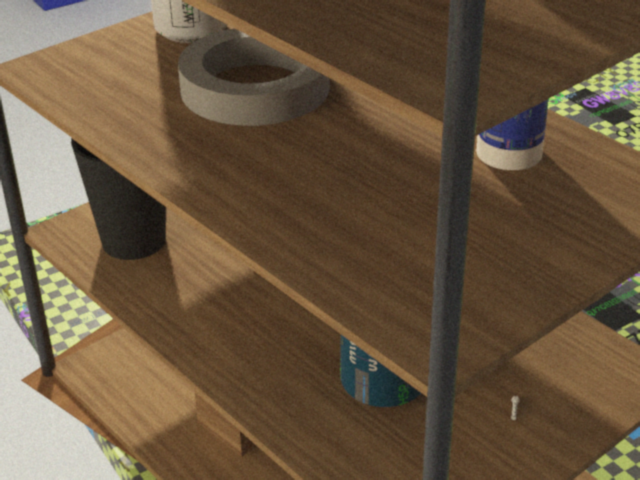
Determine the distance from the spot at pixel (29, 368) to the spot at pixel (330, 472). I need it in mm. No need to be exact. 1417 mm
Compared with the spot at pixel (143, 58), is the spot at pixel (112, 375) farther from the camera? yes
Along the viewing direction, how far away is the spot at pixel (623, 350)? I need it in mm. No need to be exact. 824 mm
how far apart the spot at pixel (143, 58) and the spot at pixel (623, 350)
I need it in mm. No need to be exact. 429 mm
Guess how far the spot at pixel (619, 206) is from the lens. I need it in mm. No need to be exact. 702 mm
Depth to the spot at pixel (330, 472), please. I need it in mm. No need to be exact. 732 mm
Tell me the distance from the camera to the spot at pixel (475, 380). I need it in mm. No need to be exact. 583 mm
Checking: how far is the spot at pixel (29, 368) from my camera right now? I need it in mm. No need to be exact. 2040 mm
